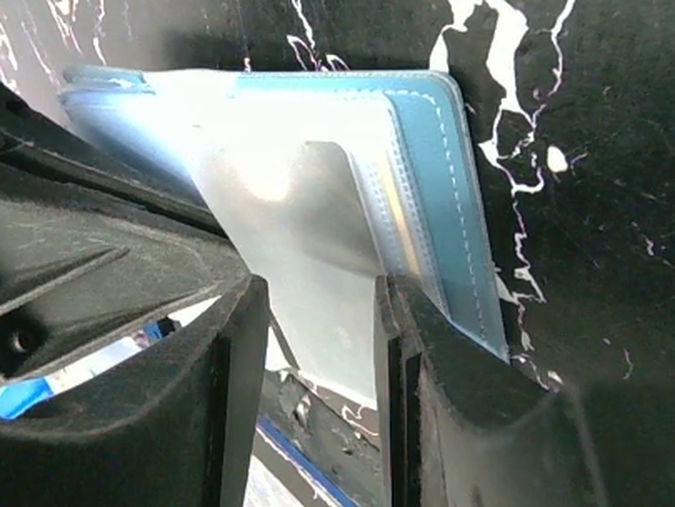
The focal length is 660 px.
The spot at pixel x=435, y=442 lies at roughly 69mm from the camera.
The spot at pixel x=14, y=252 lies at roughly 180mm from the camera.
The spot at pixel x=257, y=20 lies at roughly 153mm from the camera.
